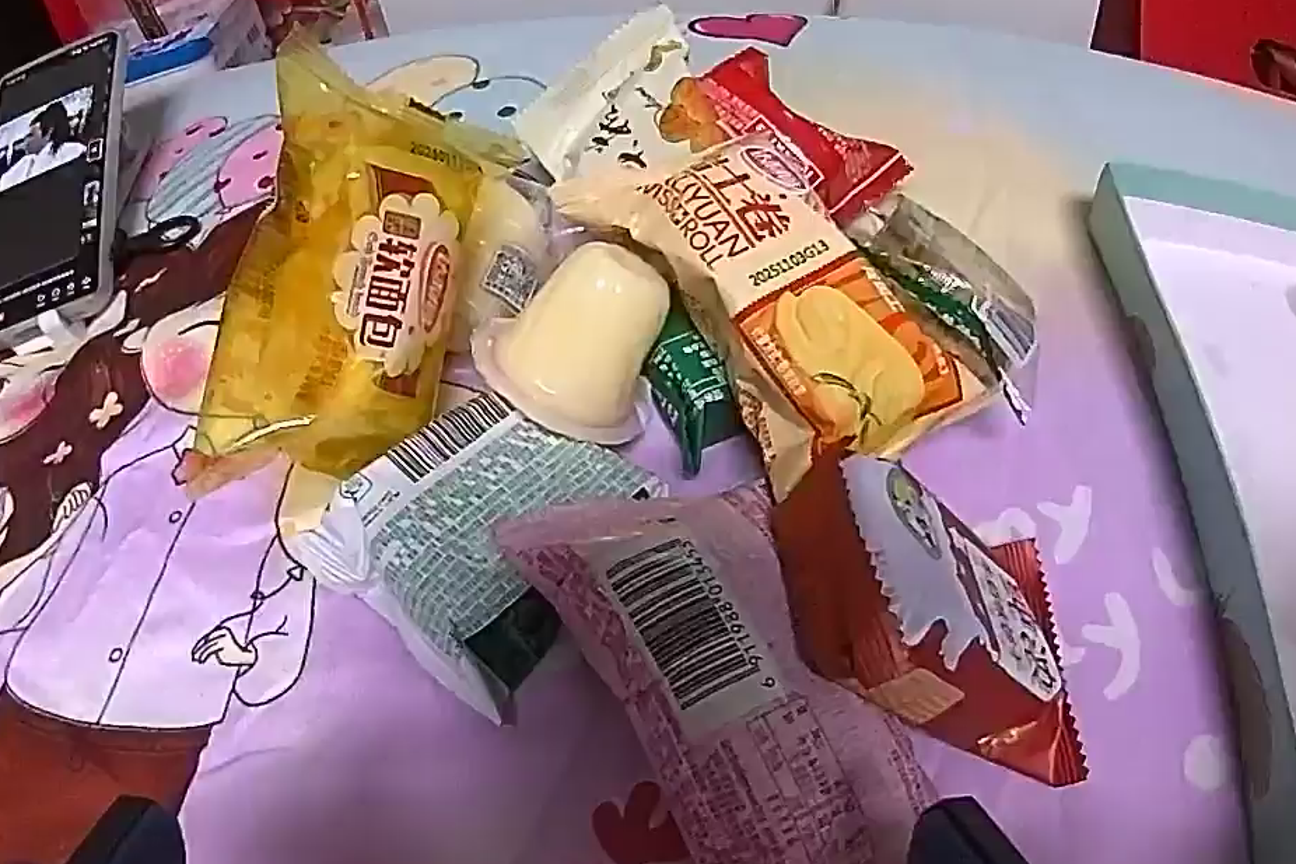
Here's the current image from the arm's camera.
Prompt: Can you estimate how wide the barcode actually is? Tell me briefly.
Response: I'd say 0.7 inches.

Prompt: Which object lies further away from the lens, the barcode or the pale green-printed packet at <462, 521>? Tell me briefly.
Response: The pale green-printed packet is the farther one.

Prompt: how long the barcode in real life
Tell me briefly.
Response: 1.2 inches end to end.

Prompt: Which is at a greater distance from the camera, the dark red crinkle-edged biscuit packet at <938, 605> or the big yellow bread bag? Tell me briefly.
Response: the big yellow bread bag

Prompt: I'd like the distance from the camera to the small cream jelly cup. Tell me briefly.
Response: It's roughly 7.6 inches from the lens.

